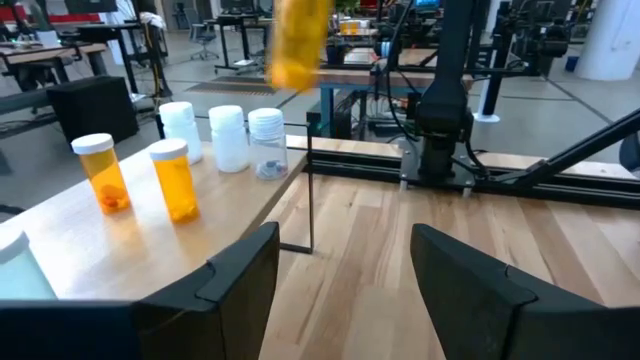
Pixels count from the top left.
Q1. What's the approach-axis offset to the orange medicine bottle located at (167, 150) from the fingertips in centimetres?
A1. approx. 12.4 cm

Q2. How far forward, along the gripper's axis, is the small orange bottle located at (92, 146) from the tips of the jaws in centimetres?
A2. approx. 13.6 cm

Q3. The small orange bottle located at (92, 146) right of the gripper?
A3. no

